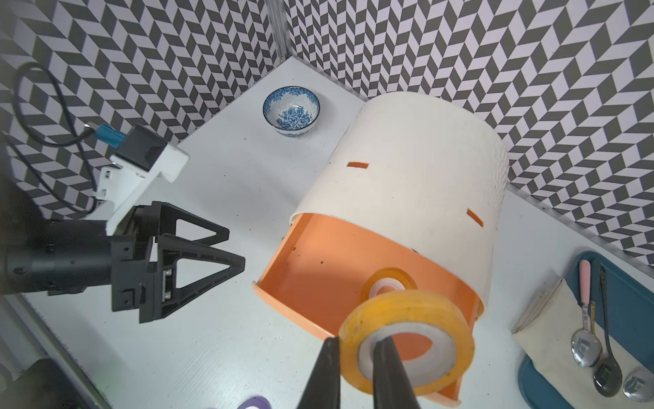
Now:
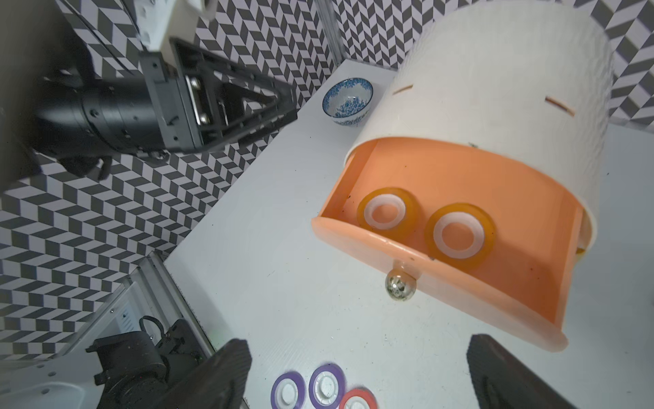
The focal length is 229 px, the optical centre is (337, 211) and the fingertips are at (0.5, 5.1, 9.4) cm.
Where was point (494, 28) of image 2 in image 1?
[427, 124]
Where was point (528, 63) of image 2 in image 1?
[455, 172]
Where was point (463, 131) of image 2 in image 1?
[407, 234]
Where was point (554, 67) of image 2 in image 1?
[470, 179]
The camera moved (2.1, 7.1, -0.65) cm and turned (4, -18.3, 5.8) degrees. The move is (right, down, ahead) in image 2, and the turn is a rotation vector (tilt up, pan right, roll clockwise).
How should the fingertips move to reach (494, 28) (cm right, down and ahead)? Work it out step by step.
Same point in image 1: (427, 124)
Lens distortion: small
Corrected for the turn = (427, 124) rotated by (-4, 18.3, -5.8) degrees = (512, 113)
Disparity in y = 113 - 28 = 85 px
Pixels from centre = 113 - 211 = -98 px
Depth = (focal length * move down - pixels from centre * move ahead) / disparity = (229 * 7.1 - (-98) * (-0.65)) / 85 = (1625.9 - 63.7) / 85 = 1562.2 / 85 = 18.4 cm
Right of the camera ≈ 12.6 cm
Down from the camera ≈ -13.8 cm
From the fingertips = (right, down, depth) - fingertips = (12.6, -13.8, 18.4) - (0.5, 5.1, 9.4) = (12.1, -18.9, 9.0) cm
Between the fingers? no
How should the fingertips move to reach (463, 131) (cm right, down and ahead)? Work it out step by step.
Same point in image 1: (407, 234)
Lens distortion: small
Corrected for the turn = (407, 234) rotated by (-4, 18.3, -5.8) degrees = (504, 243)
Disparity in y = 243 - 131 = 112 px
Pixels from centre = 243 - 211 = 32 px
Depth = (focal length * move down - pixels from centre * move ahead) / disparity = (229 * 7.1 - 32 * (-0.65)) / 112 = (1625.9 - (-20.8)) / 112 = 1646.7 / 112 = 14.7 cm
Right of the camera ≈ 8.1 cm
Down from the camera ≈ -4.9 cm
From the fingertips = (right, down, depth) - fingertips = (8.1, -4.9, 14.7) - (0.5, 5.1, 9.4) = (7.6, -10.0, 5.3) cm
Between the fingers? no
